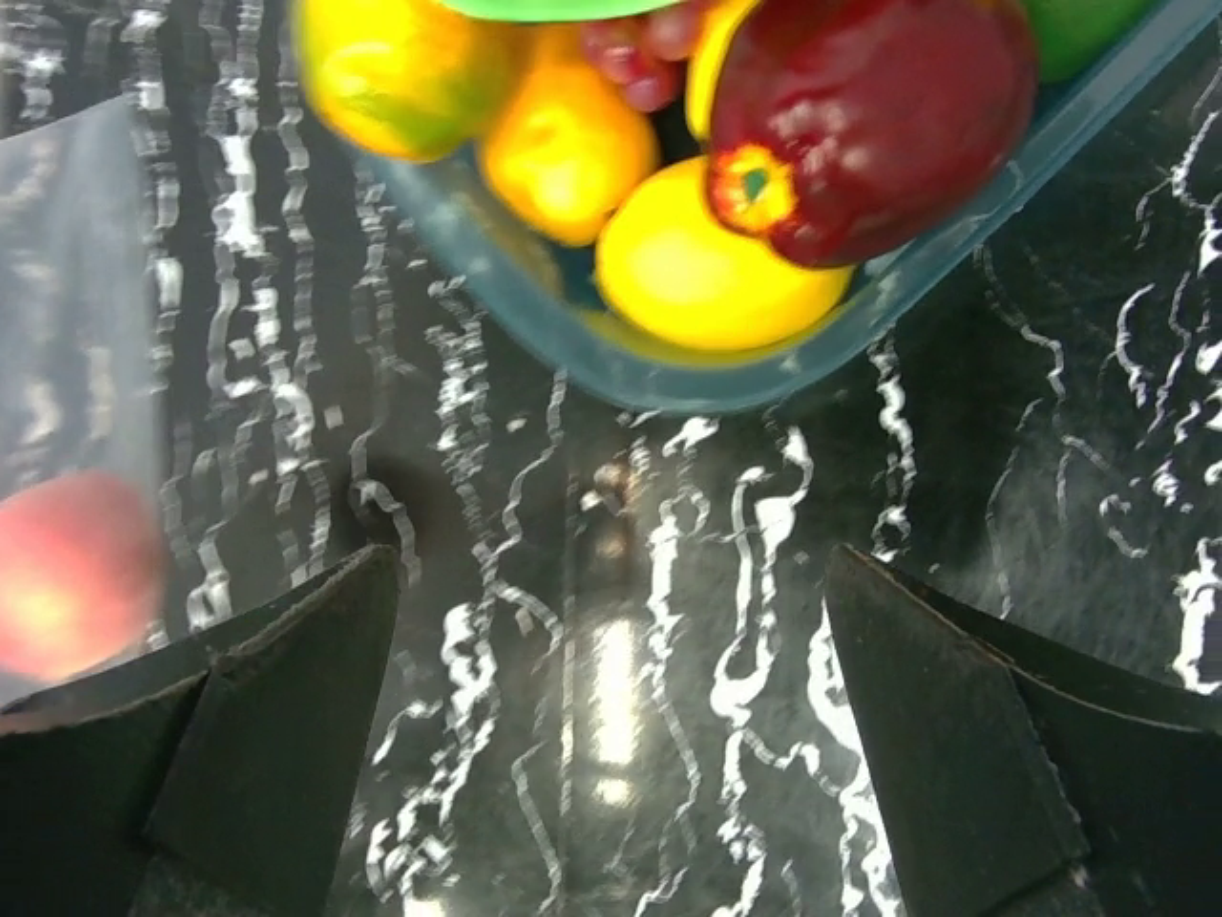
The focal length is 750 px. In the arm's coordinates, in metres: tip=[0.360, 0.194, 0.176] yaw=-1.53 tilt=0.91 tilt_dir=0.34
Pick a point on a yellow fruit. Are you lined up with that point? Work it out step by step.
Yellow fruit: pixel (709, 266)
Going straight down, the gripper lands at: (759, 508)
Offset right in the picture ≈ -0.002 m
Offset up in the picture ≈ 0.080 m
Picture right, in the arm's axes = (cos(yaw), sin(yaw)) = (cos(-1.53), sin(-1.53)) = (0.041, -0.999)
Picture up, in the arm's axes = (-sin(yaw), cos(yaw)) = (0.999, 0.041)
Move = offset right × picture right + offset up × picture up = -0.002 × (0.041, -0.999) + 0.080 × (0.999, 0.041) = (0.080, 0.005) m
Target = tip + move = (0.360, 0.194) + (0.080, 0.005) = (0.440, 0.199) m
Length of the move = √(0.080² + 0.005²) = 0.080 m
Lined up (within 0.02 m)? 0.080 ≥ 0.02, so no
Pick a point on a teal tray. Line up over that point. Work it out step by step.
Teal tray: pixel (764, 373)
Going straight down, the gripper lands at: (759, 508)
Offset right in the picture ≈ 0.016 m
Offset up in the picture ≈ 0.045 m
Picture right, in the arm's axes = (cos(yaw), sin(yaw)) = (cos(-1.53), sin(-1.53)) = (0.041, -0.999)
Picture up, in the arm's axes = (-sin(yaw), cos(yaw)) = (0.999, 0.041)
Move = offset right × picture right + offset up × picture up = 0.016 × (0.041, -0.999) + 0.045 × (0.999, 0.041) = (0.046, -0.014) m
Target = tip + move = (0.360, 0.194) + (0.046, -0.014) = (0.406, 0.180) m
Length of the move = √(0.046² + (-0.014)²) = 0.048 m
Lined up already (within 0.02 m)? 0.048 ≥ 0.02, so no
